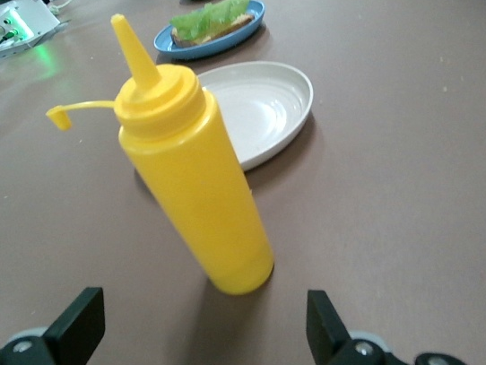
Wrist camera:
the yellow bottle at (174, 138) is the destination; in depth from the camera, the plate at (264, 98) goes closer
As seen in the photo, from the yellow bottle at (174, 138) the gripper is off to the right.
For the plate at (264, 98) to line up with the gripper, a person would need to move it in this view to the left.
